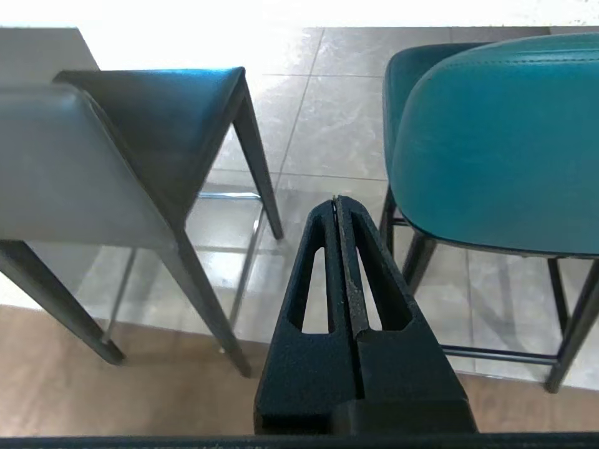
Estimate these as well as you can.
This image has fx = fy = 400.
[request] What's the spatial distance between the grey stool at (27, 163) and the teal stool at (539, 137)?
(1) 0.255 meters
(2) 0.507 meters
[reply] (2) 0.507 meters
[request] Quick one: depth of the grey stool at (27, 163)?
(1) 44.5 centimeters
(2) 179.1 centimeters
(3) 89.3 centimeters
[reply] (1) 44.5 centimeters
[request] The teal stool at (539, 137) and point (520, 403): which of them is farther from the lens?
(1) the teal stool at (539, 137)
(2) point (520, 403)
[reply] (2) point (520, 403)
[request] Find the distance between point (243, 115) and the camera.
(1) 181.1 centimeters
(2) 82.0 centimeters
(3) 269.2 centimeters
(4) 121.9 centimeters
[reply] (2) 82.0 centimeters
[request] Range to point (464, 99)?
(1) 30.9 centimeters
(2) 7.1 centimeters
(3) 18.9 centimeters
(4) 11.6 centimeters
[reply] (1) 30.9 centimeters
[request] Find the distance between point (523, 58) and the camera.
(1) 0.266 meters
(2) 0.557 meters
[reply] (1) 0.266 meters
